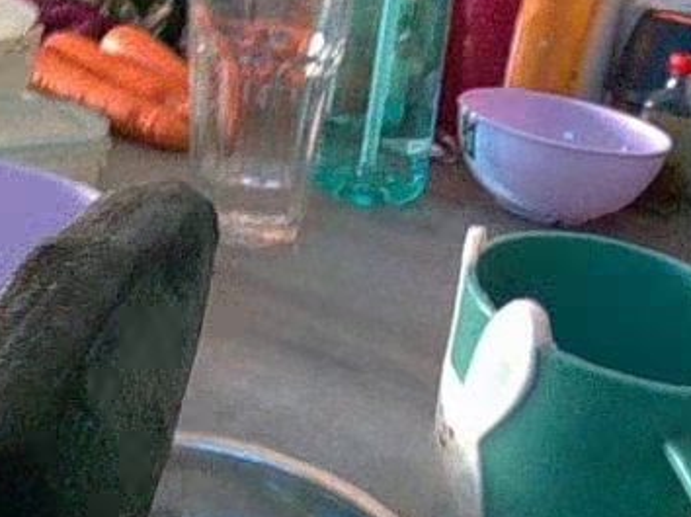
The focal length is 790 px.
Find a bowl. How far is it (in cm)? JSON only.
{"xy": [563, 162], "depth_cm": 45.8}
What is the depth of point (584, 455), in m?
0.168
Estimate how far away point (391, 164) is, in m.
0.466
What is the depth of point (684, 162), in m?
0.554
